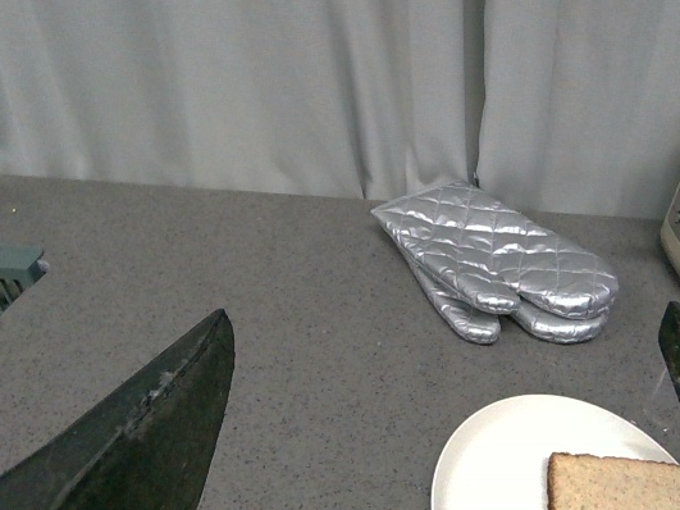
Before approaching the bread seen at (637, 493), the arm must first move 16.0 cm to the right and 26.9 cm down.
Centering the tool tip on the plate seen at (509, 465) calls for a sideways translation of 7.7 cm to the right.
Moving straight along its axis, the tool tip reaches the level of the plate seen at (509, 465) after 16.3 cm.
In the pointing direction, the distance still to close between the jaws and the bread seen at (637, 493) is 13.3 cm.
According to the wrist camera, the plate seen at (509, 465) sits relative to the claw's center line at 27.9 cm down.
